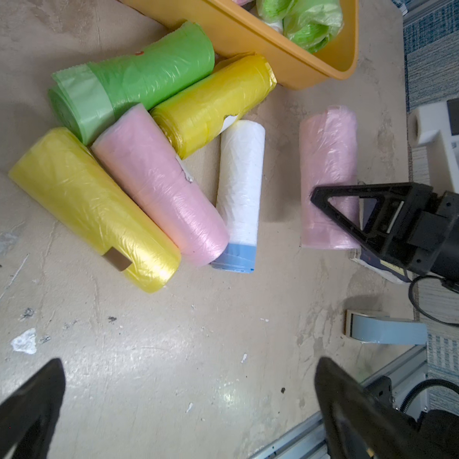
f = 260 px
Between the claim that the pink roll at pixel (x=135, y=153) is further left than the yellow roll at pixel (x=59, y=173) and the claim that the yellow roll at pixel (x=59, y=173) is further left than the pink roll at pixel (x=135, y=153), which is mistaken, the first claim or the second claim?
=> the first claim
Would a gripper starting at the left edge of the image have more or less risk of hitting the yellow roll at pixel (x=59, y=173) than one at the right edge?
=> more
